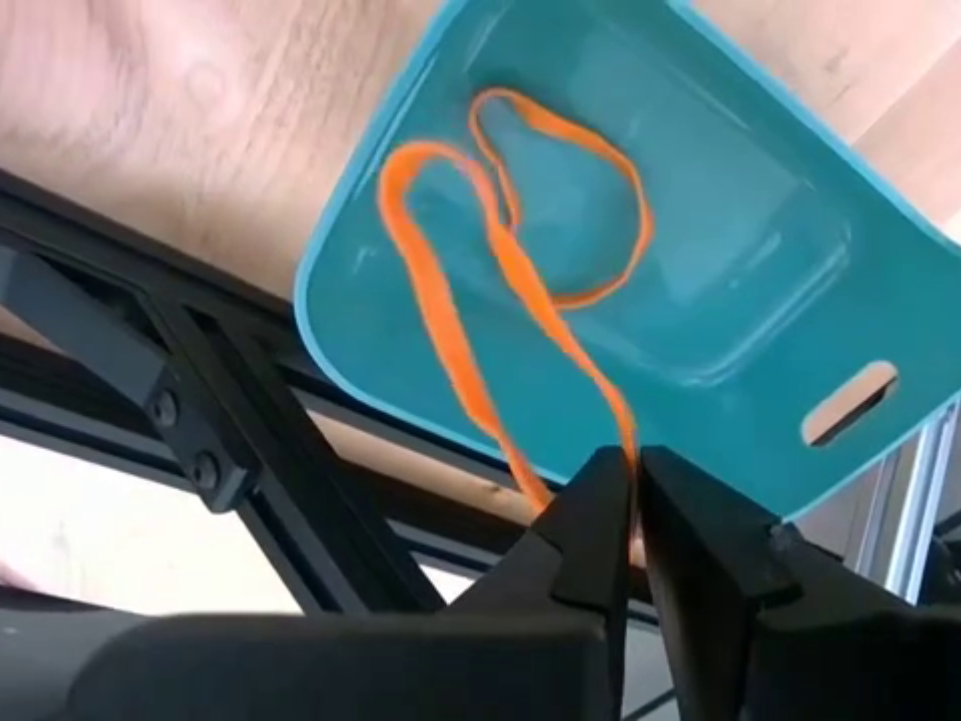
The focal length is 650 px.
the teal basket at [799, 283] side relative to gripper (left/right) = right
the teal basket depth value = 0.21 m
the teal basket up/down from approach axis (gripper frame) = up: 0.01 m
